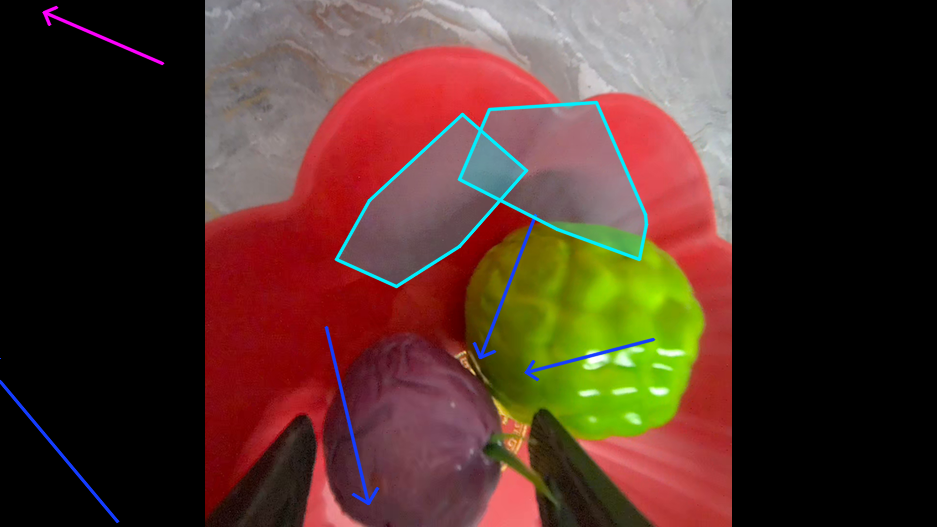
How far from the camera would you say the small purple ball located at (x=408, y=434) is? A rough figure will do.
3 inches
